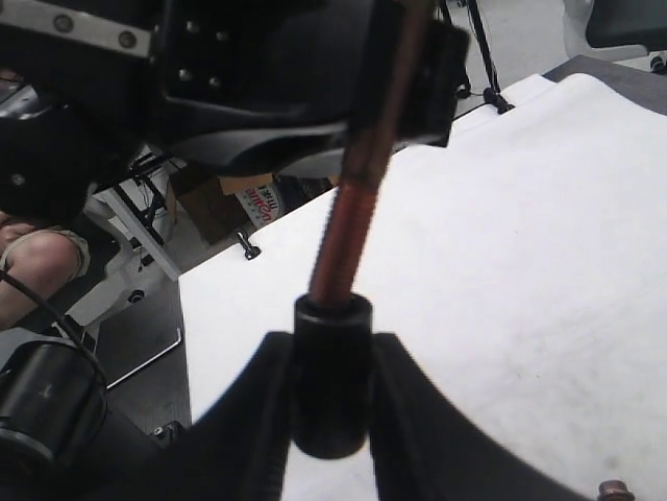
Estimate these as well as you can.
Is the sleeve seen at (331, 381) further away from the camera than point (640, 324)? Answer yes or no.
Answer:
No.
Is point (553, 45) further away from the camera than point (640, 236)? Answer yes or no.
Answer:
Yes.
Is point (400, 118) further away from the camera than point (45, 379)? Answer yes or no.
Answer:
No.
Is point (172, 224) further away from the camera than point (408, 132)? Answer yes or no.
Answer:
Yes.
